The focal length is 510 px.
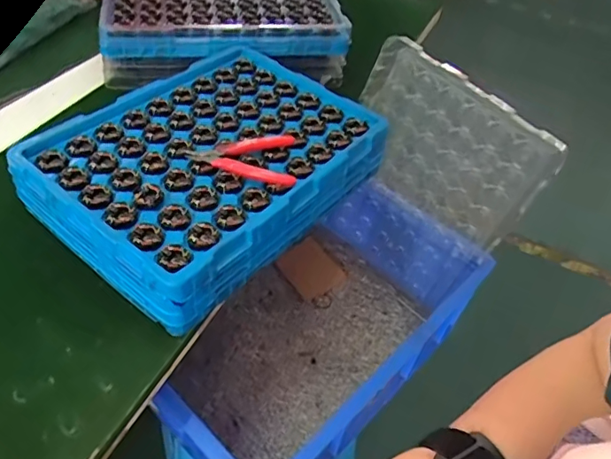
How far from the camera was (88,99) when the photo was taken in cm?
77.4

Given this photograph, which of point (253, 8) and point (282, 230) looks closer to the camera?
point (282, 230)

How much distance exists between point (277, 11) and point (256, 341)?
0.511m

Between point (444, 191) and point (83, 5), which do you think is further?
point (83, 5)

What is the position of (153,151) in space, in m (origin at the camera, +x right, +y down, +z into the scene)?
(-0.173, -0.088, 0.585)

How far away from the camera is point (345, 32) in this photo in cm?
78.5

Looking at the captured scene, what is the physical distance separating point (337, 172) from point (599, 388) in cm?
35.7

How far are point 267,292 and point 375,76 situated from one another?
0.376 metres

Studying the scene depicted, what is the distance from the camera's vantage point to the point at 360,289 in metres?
0.855

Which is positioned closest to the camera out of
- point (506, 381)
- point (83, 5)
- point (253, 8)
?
point (506, 381)

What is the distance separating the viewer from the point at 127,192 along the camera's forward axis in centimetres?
53.5

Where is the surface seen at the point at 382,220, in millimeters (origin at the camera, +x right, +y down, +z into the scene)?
(122, -15, 821)

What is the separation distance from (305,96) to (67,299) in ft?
1.258

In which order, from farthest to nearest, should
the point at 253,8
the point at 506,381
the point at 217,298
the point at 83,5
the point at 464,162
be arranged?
the point at 83,5 > the point at 253,8 > the point at 464,162 > the point at 217,298 > the point at 506,381

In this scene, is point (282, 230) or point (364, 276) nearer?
point (282, 230)

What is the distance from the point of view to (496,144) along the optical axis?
0.633m

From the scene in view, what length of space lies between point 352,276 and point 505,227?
0.273 metres

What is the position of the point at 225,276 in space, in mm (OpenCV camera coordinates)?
(-80, 47, 514)

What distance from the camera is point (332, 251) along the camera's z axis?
0.904 m

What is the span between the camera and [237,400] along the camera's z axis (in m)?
0.705

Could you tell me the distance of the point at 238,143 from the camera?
58.4cm

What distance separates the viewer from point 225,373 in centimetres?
73.0

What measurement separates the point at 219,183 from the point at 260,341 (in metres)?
0.298
